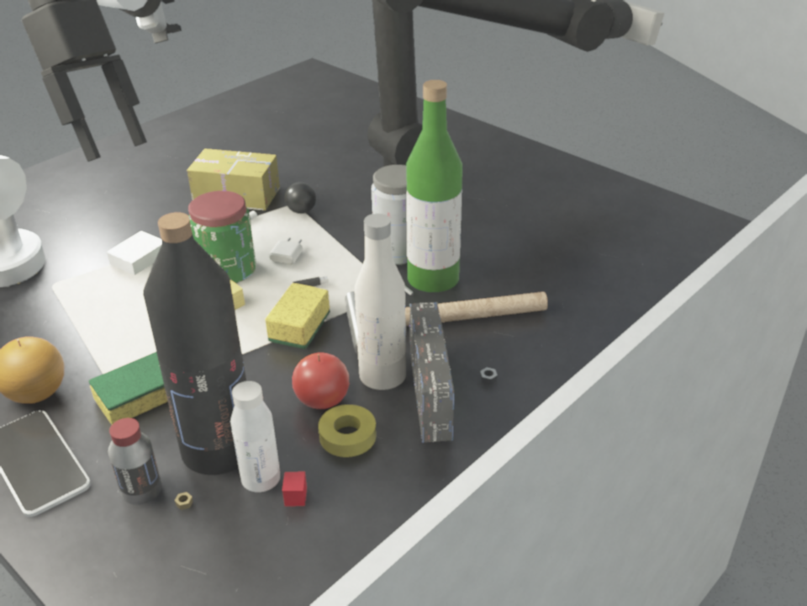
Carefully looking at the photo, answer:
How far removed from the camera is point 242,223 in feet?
4.105

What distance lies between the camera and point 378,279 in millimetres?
1024

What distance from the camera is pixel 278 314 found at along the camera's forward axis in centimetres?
117.5

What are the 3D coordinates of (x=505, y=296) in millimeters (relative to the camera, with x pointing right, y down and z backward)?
(142, -9, -1225)

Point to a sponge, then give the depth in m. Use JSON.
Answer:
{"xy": [298, 316], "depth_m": 1.171}

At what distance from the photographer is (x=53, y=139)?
347.4cm

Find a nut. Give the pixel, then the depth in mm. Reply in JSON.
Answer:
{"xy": [488, 375], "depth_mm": 1133}

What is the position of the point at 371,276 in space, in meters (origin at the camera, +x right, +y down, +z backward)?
(-0.037, -0.031, -1.024)

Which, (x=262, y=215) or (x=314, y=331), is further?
(x=262, y=215)

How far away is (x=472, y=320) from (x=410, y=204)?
181 millimetres

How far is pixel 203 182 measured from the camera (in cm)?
145.9

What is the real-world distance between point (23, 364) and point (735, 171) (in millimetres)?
2763

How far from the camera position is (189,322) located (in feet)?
2.864

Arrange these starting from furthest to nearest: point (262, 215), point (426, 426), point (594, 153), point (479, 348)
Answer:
point (594, 153) → point (262, 215) → point (479, 348) → point (426, 426)

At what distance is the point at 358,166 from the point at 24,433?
2.509ft

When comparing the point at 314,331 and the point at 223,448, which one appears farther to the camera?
the point at 314,331

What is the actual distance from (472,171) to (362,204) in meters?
0.220

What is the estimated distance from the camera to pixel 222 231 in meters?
1.235

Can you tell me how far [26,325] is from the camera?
1.229 metres
